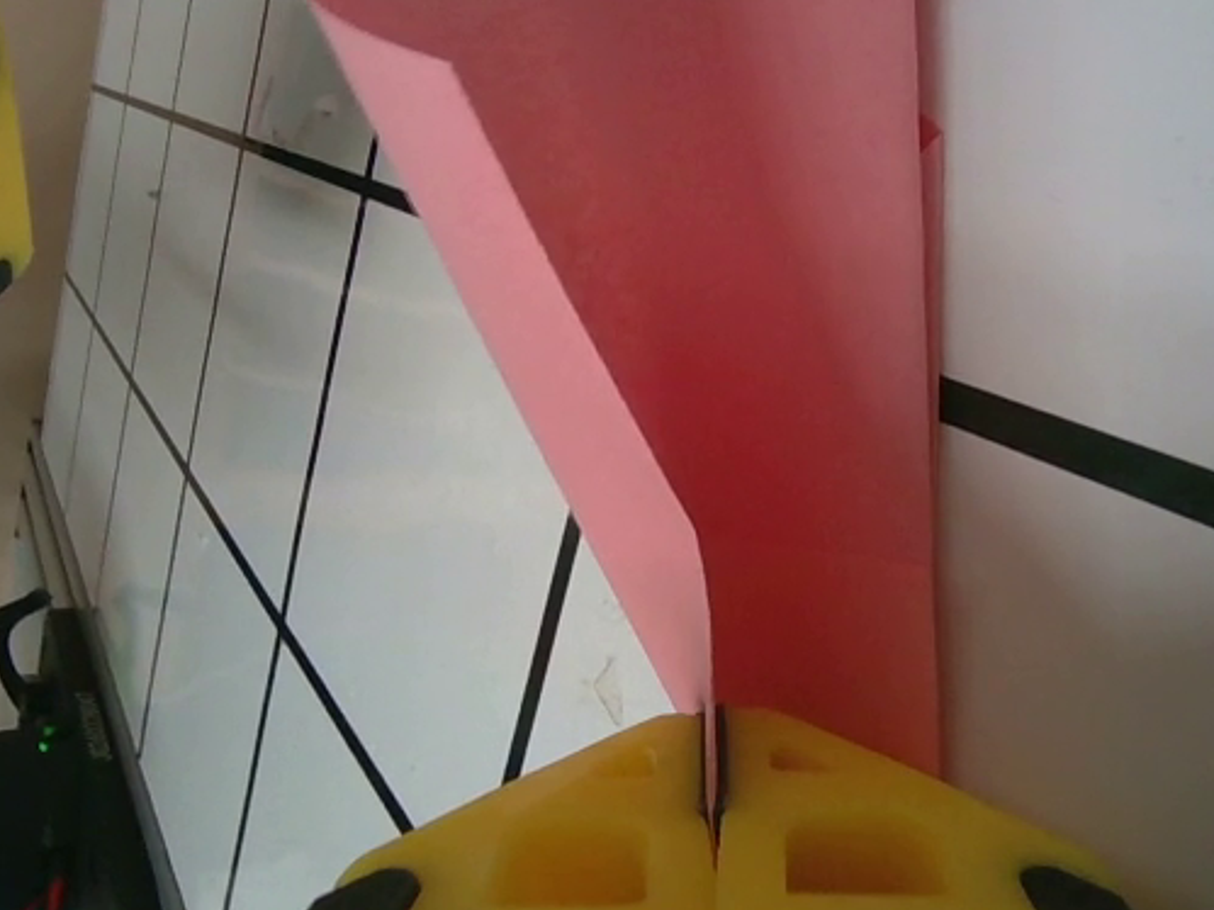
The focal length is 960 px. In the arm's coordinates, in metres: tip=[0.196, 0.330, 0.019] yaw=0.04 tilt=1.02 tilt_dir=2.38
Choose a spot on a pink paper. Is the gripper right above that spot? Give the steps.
Pink paper: pixel (628, 42)
Where the gripper would land: (790, 754)
Error right in the picture ~ 0.003 m
Error up in the picture ~ 0.071 m
Picture right, in the arm's axes = (cos(yaw), sin(yaw)) = (cos(0.04), sin(0.04)) = (0.999, 0.040)
Picture up, in the arm's axes = (-sin(yaw), cos(yaw)) = (-0.040, 0.999)
Move = error right * picture right + error up * picture up = 0.003 * (0.999, 0.040) + 0.071 * (-0.040, 0.999) = (0.000, 0.071) m
Target = tip + move = (0.196, 0.330) + (0.000, 0.071) = (0.196, 0.401) m
Distance to move = sqrt(0.000**2 + 0.071**2) = 0.071 m
Lined up (within 0.02 m)? 0.071 >= 0.02, so no
